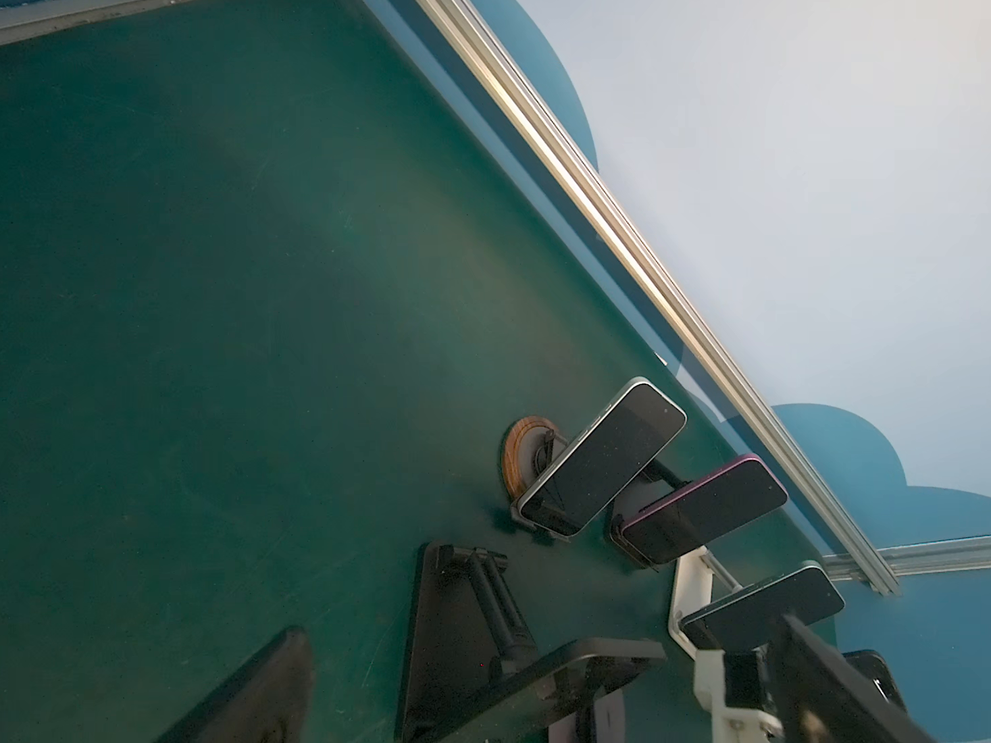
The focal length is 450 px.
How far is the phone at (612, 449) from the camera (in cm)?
35.4
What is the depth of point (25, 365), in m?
0.208
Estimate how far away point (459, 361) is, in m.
0.385
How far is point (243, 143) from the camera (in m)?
0.316
